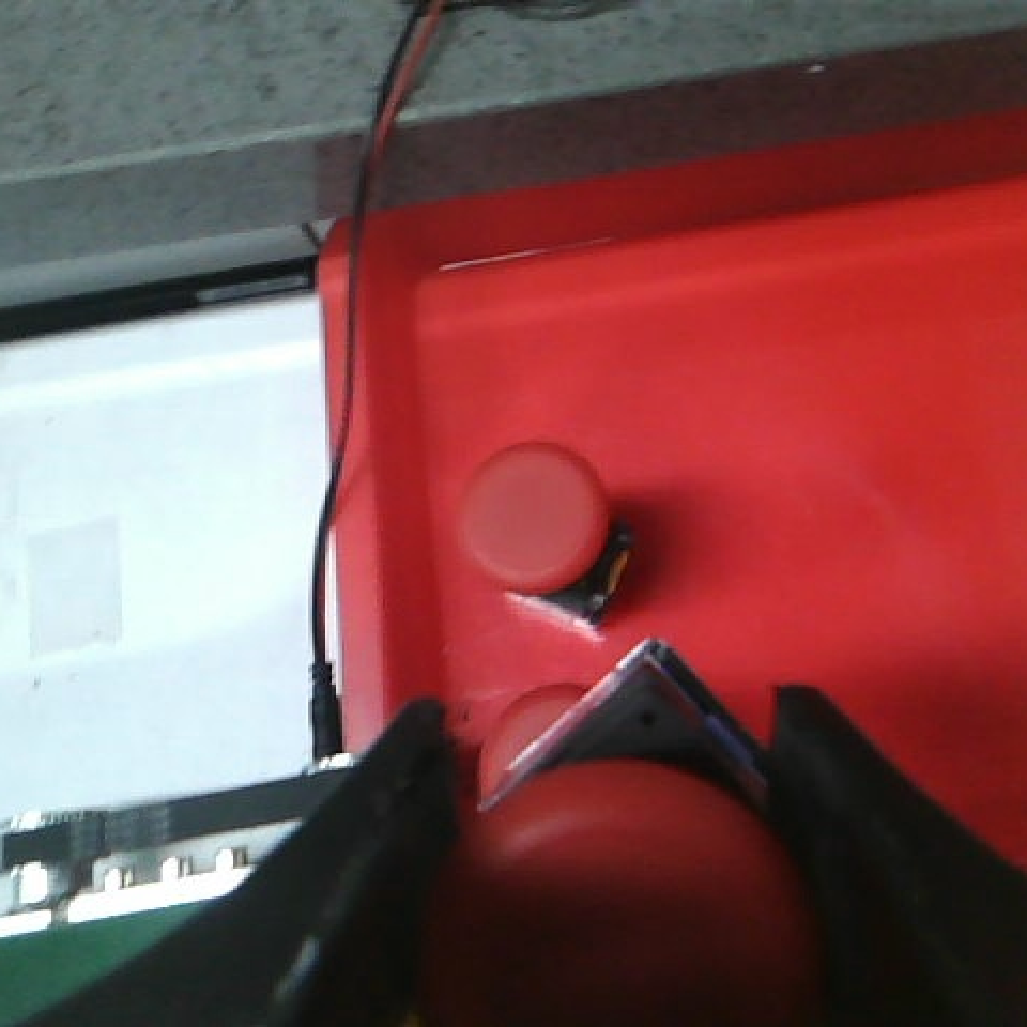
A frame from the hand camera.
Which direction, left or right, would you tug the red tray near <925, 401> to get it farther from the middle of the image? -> right
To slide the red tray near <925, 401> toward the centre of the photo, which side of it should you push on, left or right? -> right
